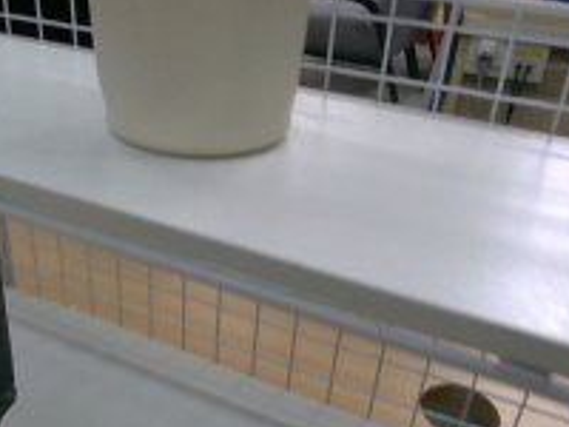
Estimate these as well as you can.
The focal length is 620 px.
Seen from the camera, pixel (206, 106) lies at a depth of 20.5 cm.
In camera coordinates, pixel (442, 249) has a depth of 17.8 cm.
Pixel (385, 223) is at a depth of 18.8 cm.
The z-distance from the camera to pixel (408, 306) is 15.8 cm.
